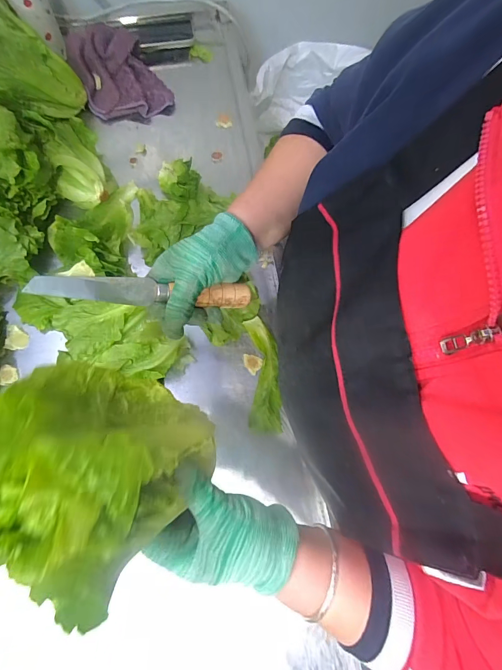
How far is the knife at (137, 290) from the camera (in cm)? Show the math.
Edge pixels: (23, 288), (252, 294)
Actual size parallel to the image plane ≈ 21.7 cm
Size in the image = sqrt((252 - 23)^2 + (294 - 288)^2) = 229 px
Focal length ≈ 360 px
Depth = focal length * actual size / size in the image = 360 * 21.7 / 229 = 34.1 cm
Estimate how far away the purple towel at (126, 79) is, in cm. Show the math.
Edge pixels: (98, 23), (142, 123)
Actual size parallel to the image plane ≈ 18.1 cm
Size in the image = sqrt((142 - 98)^2 + (123 - 23)^2) = 109 px
Depth = focal length * actual size / size in the image = 360 * 18.1 / 109 = 59.8 cm
